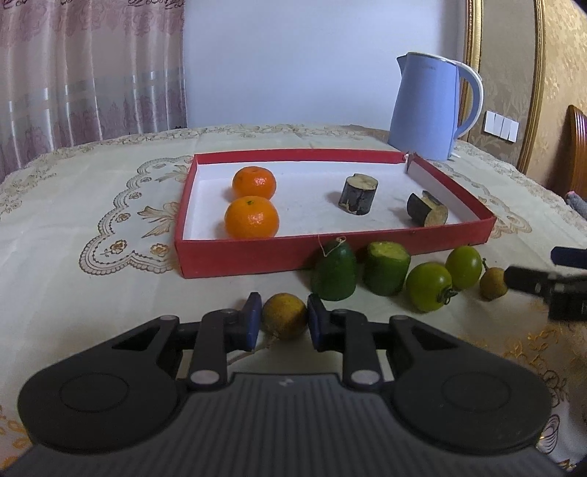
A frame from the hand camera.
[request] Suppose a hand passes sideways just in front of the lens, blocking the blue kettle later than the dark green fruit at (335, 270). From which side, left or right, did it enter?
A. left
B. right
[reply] A.
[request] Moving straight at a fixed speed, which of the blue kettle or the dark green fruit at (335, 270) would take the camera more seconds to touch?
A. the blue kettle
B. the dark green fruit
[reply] A.
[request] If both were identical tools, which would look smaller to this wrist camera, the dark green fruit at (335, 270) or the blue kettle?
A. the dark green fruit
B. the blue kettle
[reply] B.
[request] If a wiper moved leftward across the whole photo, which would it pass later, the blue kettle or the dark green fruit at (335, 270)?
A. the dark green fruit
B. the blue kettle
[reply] A.
